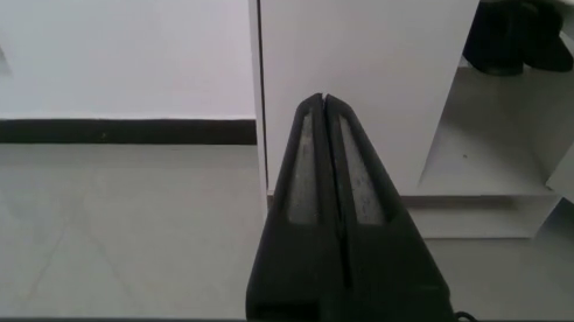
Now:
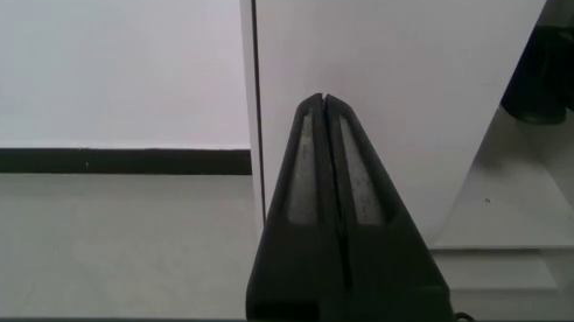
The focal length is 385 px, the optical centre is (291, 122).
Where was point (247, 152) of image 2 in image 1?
[252, 122]
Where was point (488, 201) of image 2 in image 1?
[465, 156]
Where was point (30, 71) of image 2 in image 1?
[56, 46]
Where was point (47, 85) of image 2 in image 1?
[70, 59]
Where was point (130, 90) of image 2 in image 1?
[145, 63]
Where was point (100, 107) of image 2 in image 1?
[118, 80]
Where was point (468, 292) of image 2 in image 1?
[448, 240]
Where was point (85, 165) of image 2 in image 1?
[103, 135]
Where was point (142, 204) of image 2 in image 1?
[156, 169]
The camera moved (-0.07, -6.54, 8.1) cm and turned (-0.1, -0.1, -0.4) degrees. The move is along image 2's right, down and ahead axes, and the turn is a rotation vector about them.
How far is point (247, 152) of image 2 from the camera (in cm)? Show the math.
Match in image 1: (252, 122)
Lens distortion: small
With the camera's turn undone = (252, 122) rotated by (0.1, 0.1, 0.4) degrees = (253, 121)
Shift in y = 121 − 152 = -31 px
Pixels from centre = 121 − 122 = -1 px
Depth = (focal length × move down − pixels from centre × move ahead) / shift = (385 × (-6.54) − (-1) × 8.1) / (-31) = (-2517.9 − (-8.1)) / (-31) = -2509.8 / (-31) = 81.0 cm
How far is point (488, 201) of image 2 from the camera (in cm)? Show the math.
Match in image 1: (465, 156)
Lens distortion: small
With the camera's turn undone = (465, 156) rotated by (0.1, 0.1, 0.4) degrees = (466, 157)
Shift in y = 157 − 201 = -44 px
Pixels from centre = 157 − 122 = 35 px
Depth = (focal length × move down − pixels from centre × move ahead) / shift = (385 × (-6.54) − 35 × 8.1) / (-44) = (-2517.9 − 283.5) / (-44) = -2801.4 / (-44) = 63.7 cm
